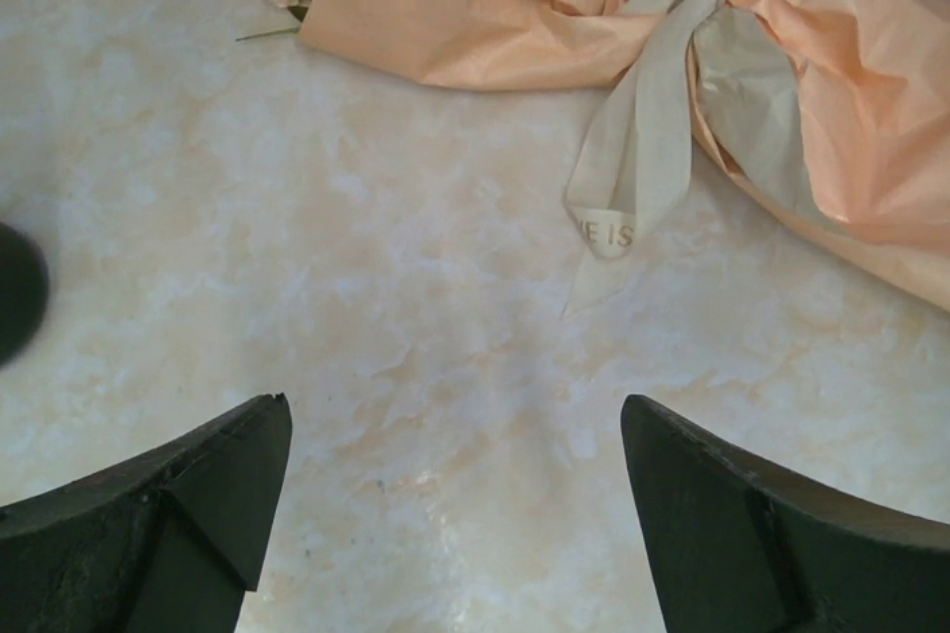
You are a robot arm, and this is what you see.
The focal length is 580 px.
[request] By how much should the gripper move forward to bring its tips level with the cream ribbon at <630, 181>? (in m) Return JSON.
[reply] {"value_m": 0.154}
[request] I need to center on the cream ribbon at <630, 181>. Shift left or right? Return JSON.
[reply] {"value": "right"}
